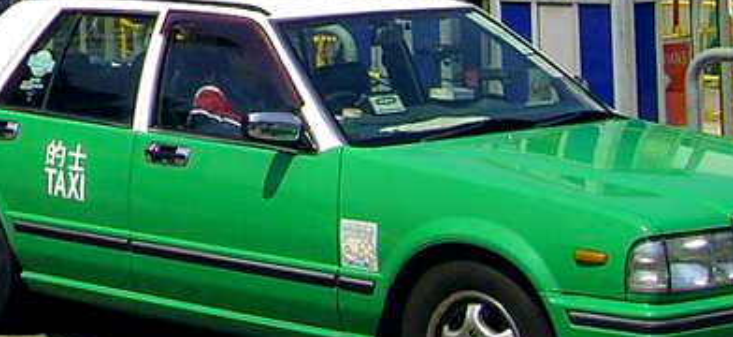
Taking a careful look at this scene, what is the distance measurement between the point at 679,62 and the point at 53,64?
5377mm

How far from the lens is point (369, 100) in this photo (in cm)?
791

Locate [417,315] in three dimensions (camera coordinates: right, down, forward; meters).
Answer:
(0.18, 0.52, 7.28)

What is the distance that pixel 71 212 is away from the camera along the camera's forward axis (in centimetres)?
854

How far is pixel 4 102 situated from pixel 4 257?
679 mm

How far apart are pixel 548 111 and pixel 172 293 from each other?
1665 millimetres

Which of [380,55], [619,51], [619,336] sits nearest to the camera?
[619,336]

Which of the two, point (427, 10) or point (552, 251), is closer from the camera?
point (552, 251)

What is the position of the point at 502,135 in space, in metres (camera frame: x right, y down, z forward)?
(0.52, -0.12, 7.86)

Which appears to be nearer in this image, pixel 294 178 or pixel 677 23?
pixel 294 178

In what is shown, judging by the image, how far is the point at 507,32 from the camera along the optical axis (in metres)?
8.74

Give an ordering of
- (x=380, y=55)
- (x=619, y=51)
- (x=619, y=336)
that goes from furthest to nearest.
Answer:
(x=619, y=51) > (x=380, y=55) > (x=619, y=336)

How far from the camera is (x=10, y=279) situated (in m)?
8.92

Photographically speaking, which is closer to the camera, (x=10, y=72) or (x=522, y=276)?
(x=522, y=276)

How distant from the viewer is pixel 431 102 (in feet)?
26.4

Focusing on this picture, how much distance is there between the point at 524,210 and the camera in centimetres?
694

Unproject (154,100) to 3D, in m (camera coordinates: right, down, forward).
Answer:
(-0.86, -0.28, 8.37)

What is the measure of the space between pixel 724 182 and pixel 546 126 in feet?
3.60

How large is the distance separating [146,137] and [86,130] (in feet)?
1.22

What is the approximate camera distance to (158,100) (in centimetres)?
837

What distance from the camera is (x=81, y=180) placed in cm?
847

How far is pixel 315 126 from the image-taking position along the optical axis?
304 inches

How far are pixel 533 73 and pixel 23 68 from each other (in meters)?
2.25
